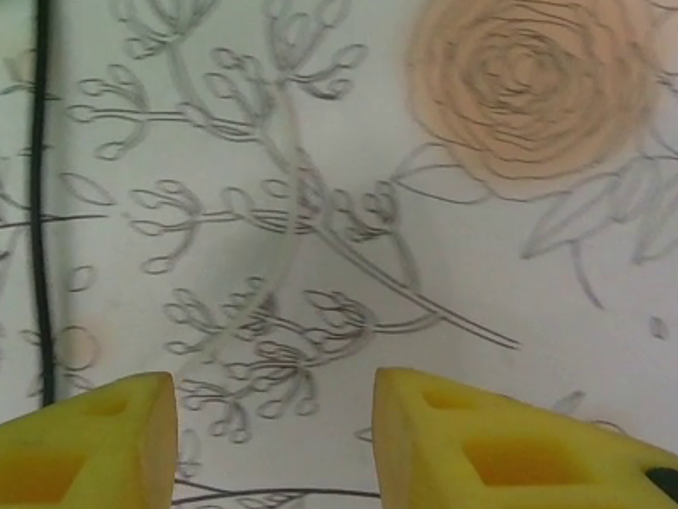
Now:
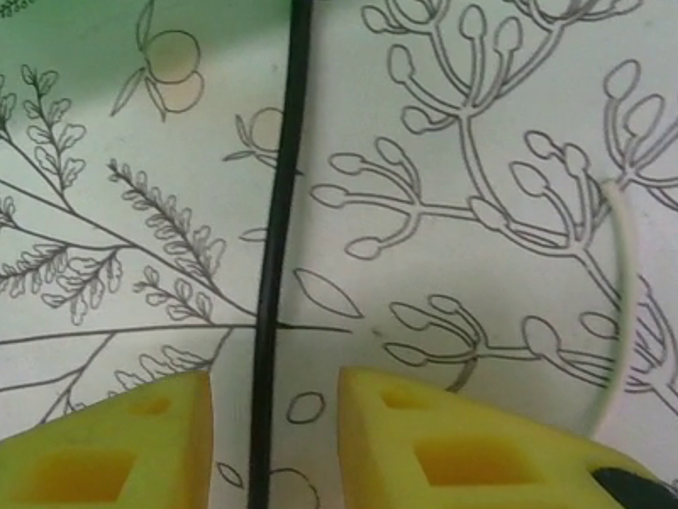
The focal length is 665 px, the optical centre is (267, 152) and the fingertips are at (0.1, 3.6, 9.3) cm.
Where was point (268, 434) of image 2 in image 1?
[48, 304]
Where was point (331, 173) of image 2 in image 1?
[80, 96]
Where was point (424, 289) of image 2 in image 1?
[155, 176]
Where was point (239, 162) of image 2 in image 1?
[12, 94]
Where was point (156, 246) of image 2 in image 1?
out of view
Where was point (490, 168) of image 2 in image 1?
[193, 80]
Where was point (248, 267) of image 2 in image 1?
[26, 175]
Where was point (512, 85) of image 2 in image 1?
[203, 15]
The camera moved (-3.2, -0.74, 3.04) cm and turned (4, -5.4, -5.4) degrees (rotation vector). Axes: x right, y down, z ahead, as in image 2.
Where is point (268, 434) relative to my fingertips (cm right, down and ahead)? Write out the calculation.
In image 1: (48, 304)
Lens distortion: small
Corrected for the turn = (48, 304) rotated by (-4, 5.4, 5.4) degrees = (97, 330)
Disparity in x = 97 − 268 = -171 px
Pixels from centre = 97 − 267 = -170 px
Depth = (focal length × move right − pixels from centre × move ahead) ÷ disparity = (665 × (-3.2) − (-170) × 3.04) ÷ (-171) = (-2128 − (-516.8)) ÷ (-171) = -1611.2 ÷ (-171) = 9.4 cm
Right of the camera = (x − centre x) × depth ÷ focal length = (268 − 267) × 9.4 ÷ 665 = 0.0 cm
Down from the camera = (y − centre y) × depth ÷ focal length = (434 − 152) × 9.4 ÷ 665 = 4.0 cm
From the fingertips = (right, down, depth) − fingertips = (0.0, 4.0, 9.4) − (0.1, 3.6, 9.3) = (-0.1, 0.4, 0.1) cm
Would the fingertips close on that exact spot? yes
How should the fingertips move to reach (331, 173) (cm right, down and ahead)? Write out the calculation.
In image 1: (80, 96)
Lens distortion: small
Corrected for the turn = (80, 96) rotated by (-4, 5.4, 5.4) degrees = (150, 129)
Disparity in x = 150 − 331 = -181 px
Pixels from centre = 150 − 267 = -117 px
Depth = (focal length × move right − pixels from centre × move ahead) ÷ disparity = (665 × (-3.2) − (-117) × 3.04) ÷ (-181) = (-2128 − (-355.68)) ÷ (-181) = -1772.32 ÷ (-181) = 9.8 cm
Right of the camera = (x − centre x) × depth ÷ focal length = (331 − 267) × 9.8 ÷ 665 = 0.9 cm
Down from the camera = (y − centre y) × depth ÷ focal length = (173 − 152) × 9.8 ÷ 665 = 0.3 cm
From the fingertips = (right, down, depth) − fingertips = (0.9, 0.3, 9.8) − (0.1, 3.6, 9.3) = (0.8, -3.3, 0.5) cm
Would the fingertips close on that exact spot? no
